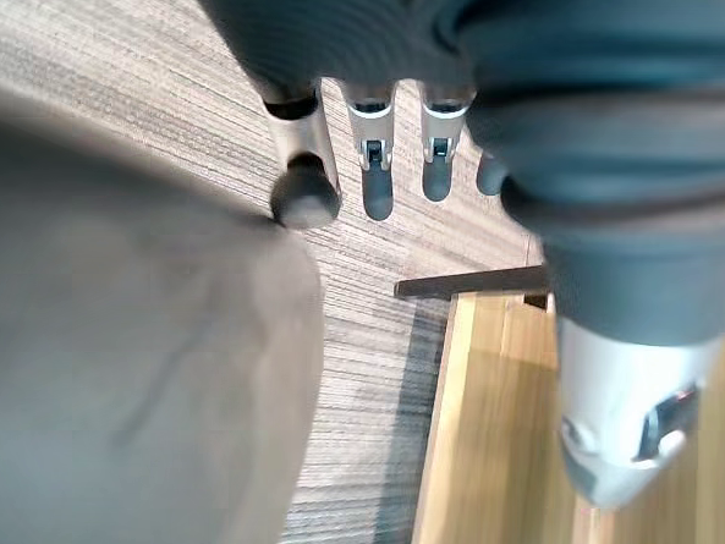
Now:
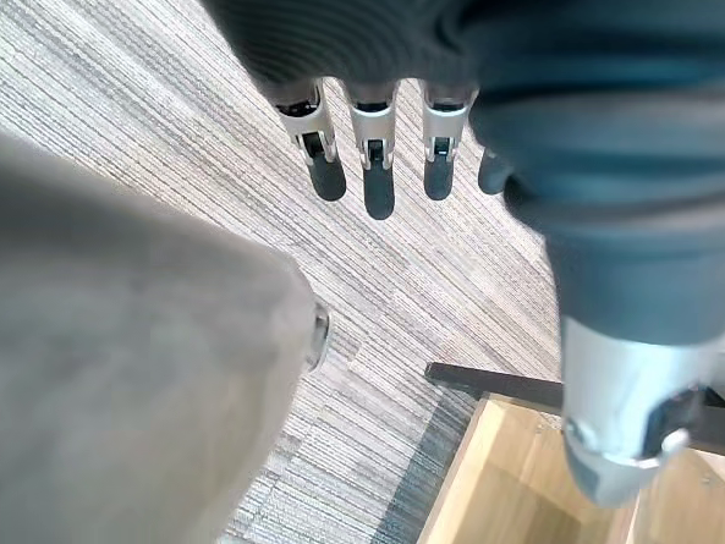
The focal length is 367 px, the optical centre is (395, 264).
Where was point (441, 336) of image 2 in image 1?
[400, 255]
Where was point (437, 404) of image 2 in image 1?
[413, 316]
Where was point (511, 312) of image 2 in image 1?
[457, 210]
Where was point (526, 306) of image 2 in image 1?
[469, 199]
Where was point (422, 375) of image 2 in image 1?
[392, 296]
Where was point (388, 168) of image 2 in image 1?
on the gripper
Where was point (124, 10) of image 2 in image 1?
out of view
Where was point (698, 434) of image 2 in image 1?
hidden
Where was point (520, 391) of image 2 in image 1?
[483, 284]
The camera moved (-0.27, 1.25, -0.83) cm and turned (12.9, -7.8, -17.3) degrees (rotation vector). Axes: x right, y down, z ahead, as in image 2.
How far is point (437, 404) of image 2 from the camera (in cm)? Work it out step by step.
Match in image 1: (413, 316)
Lens distortion: small
Without the rotation = (413, 316) rotated by (-12.9, 7.8, 17.3) degrees = (435, 416)
Shift in y = 416 - 404 = 12 px
Pixels from centre = 416 - 264 = 152 px
Depth = (focal length * move down - pixels from centre * move ahead) / shift = (367 * 1.25 - 152 * (-0.83)) / 12 = (458.75 - (-126.16)) / 12 = 584.91 / 12 = 48.7 cm
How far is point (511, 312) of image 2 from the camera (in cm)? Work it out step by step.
Match in image 1: (457, 210)
Lens distortion: small
Without the rotation = (457, 210) rotated by (-12.9, 7.8, 17.3) degrees = (510, 321)
Shift in y = 321 - 312 = 9 px, too small to triangulate
Depth ≈ 57.7 cm
